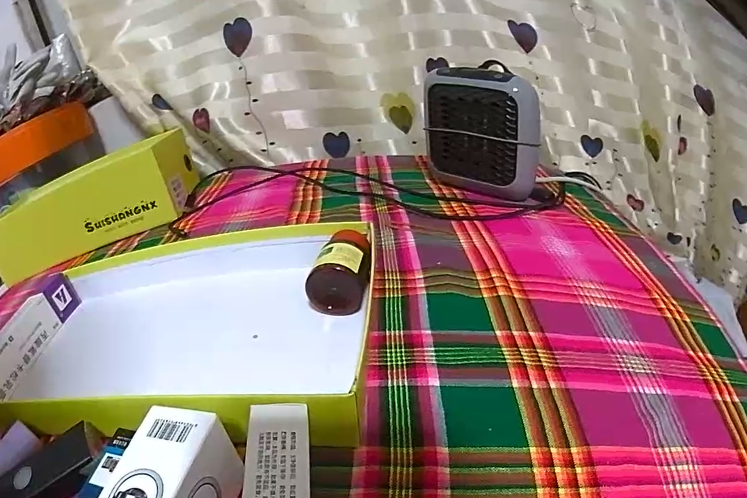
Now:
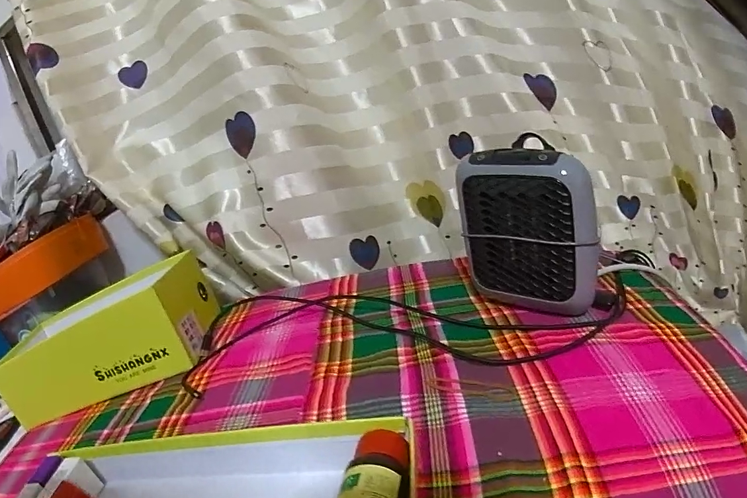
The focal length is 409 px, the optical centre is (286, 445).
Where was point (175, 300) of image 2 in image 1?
[166, 162]
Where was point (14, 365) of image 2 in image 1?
[2, 225]
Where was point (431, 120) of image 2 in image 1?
[413, 43]
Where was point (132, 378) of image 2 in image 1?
[120, 228]
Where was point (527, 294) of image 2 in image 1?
[474, 178]
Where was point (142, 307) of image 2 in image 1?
[138, 164]
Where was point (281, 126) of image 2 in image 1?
[275, 33]
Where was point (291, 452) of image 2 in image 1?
[272, 251]
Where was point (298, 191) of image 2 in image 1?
[283, 87]
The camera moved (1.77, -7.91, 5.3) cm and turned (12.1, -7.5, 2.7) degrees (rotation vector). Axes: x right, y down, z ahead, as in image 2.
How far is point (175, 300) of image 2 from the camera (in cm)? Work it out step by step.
Same point in image 1: (166, 162)
Lens distortion: too large to triangulate
Estimated depth ≈ 38.2 cm
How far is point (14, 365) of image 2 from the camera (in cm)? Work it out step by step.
Same point in image 1: (2, 225)
Lens distortion: too large to triangulate
Estimated depth ≈ 40.0 cm
